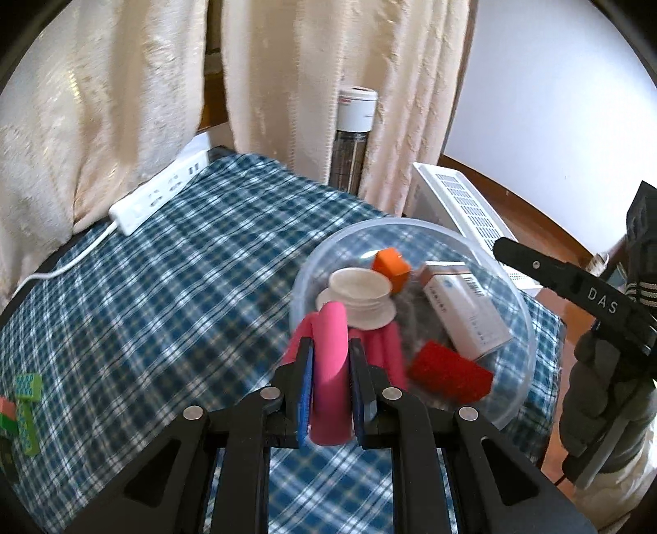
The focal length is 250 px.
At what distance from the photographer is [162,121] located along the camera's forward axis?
21.7 centimetres

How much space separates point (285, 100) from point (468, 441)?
529 millimetres

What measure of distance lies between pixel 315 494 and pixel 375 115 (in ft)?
2.82

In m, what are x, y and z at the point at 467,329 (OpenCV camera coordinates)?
(0.111, 0.041, 0.180)

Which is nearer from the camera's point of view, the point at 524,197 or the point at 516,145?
the point at 516,145

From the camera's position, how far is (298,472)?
0.14 metres

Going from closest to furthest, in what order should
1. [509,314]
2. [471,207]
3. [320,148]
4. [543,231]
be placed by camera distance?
[509,314] → [320,148] → [471,207] → [543,231]

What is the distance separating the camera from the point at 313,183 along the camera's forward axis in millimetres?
358

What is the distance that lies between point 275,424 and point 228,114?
19.22 inches

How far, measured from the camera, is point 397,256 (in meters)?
0.23

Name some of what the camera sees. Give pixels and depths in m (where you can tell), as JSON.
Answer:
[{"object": "orange block", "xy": [390, 265], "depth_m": 0.220}, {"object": "clear plastic bowl", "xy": [411, 228]}, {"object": "white power strip", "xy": [160, 193], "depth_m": 0.296}, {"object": "barcode", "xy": [473, 284], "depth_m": 0.226}, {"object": "pink foam tube", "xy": [331, 370], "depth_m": 0.098}, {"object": "red block", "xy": [450, 372], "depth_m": 0.159}]

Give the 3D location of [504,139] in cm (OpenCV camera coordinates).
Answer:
(153.3, -122.0, 157.2)

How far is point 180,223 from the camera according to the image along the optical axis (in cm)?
28.3

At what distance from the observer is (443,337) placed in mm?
211

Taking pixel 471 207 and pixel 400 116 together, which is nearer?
pixel 471 207

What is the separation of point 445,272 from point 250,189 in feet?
0.91

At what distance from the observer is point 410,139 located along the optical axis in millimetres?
976

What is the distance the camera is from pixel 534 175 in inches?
62.16
